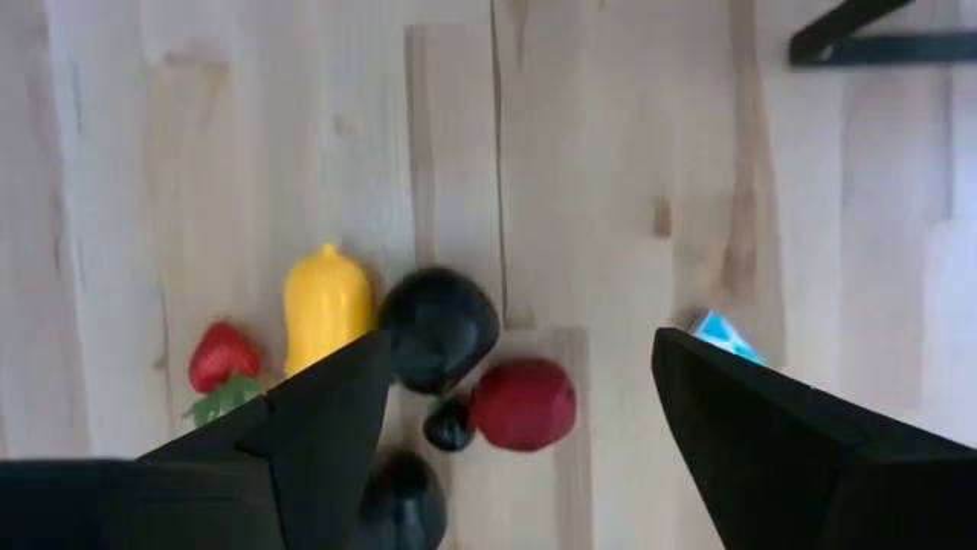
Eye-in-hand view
- fingertip-to-yellow fruit located at x=327, y=284 lateral offset: left 8.3 cm
- the dark round fruit located at x=438, y=315 left/right from fingers: left 3.0 cm
- end effector to the dark round fruit located at x=438, y=315 axial: 9.0 cm
